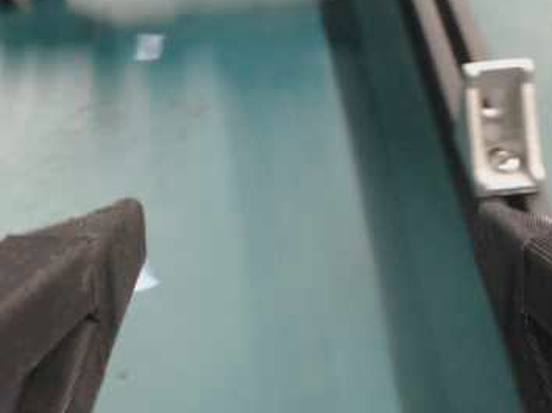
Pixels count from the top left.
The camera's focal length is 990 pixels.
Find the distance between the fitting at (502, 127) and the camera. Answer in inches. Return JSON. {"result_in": 10.8}
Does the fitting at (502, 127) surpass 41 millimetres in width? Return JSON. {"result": false}
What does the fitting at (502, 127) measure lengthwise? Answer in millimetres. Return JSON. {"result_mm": 37}
